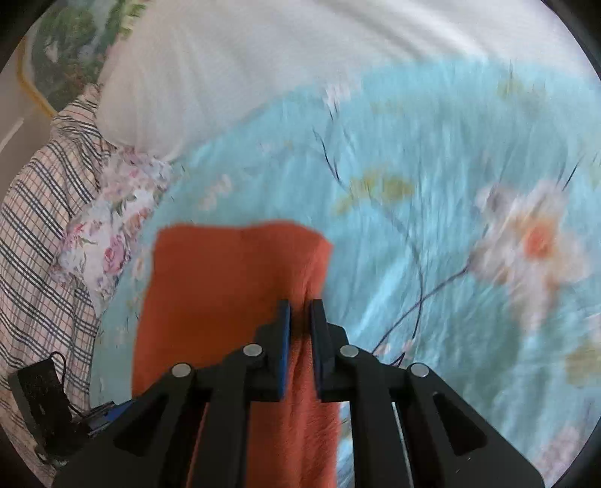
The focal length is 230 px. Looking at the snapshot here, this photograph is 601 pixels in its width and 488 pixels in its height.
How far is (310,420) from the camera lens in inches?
4.41

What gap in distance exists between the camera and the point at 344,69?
254 mm

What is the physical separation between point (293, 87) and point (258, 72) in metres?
0.062

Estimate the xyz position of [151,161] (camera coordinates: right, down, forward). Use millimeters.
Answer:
(-404, -238, 508)

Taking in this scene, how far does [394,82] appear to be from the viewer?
0.225 m

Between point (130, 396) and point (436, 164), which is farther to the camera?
point (130, 396)

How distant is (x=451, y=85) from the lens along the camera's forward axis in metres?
0.181

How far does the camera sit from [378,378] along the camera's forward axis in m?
0.063

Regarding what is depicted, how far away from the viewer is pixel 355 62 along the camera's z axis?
240 mm

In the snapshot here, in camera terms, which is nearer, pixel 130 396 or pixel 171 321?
pixel 171 321

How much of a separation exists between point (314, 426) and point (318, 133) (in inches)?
11.56

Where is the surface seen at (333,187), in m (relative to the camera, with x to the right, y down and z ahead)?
(0.034, -0.059, 0.218)

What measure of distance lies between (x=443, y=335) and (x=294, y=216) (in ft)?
0.556

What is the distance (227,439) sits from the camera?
0.040m

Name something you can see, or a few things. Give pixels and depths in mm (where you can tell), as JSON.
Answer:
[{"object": "flowered cushion", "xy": [109, 240], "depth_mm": 431}, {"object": "checked cloth", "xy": [41, 225]}]

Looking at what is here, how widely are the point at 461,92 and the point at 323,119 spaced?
18.2 centimetres

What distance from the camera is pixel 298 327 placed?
12.7 cm

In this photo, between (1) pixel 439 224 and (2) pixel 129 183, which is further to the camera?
(2) pixel 129 183
